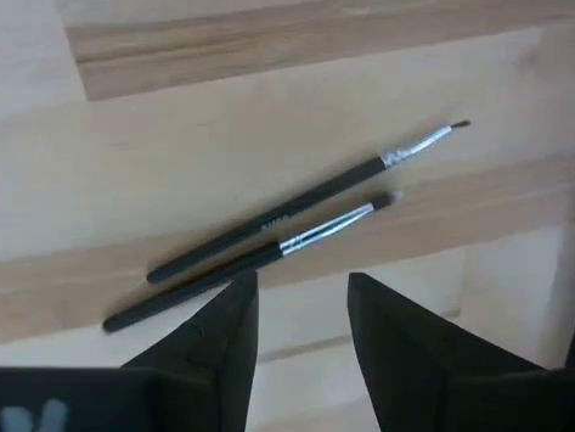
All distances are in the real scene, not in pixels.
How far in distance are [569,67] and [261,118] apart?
119mm

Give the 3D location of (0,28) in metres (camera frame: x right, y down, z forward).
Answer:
(-0.084, -0.055, 0.111)

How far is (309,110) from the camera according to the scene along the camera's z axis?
141 mm

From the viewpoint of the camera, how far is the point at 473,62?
5.74 inches

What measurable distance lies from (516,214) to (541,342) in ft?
0.304

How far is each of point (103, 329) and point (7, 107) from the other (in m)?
0.093

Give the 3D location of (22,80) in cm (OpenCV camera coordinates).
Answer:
(-8.2, -4.2, 11.8)

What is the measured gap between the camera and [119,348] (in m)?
0.170

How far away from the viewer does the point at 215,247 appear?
155 mm

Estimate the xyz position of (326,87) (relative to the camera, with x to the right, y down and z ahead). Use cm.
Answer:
(1.3, -4.5, 13.9)

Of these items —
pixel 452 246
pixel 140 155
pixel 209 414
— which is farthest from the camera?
pixel 452 246

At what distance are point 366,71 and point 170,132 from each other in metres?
0.071

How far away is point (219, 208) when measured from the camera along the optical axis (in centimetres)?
15.0

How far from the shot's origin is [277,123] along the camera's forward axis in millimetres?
141

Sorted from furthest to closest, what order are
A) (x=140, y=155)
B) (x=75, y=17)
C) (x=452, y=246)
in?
(x=452, y=246), (x=140, y=155), (x=75, y=17)

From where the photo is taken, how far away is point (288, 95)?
13.7cm

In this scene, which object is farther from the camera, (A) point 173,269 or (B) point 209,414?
(A) point 173,269

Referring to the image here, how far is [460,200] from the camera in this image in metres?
0.171

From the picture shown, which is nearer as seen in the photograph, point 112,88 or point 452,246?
point 112,88

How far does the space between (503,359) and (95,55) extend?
13.1 centimetres

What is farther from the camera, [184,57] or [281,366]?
[281,366]

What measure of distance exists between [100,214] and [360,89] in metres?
0.104

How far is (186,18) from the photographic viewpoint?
120 mm
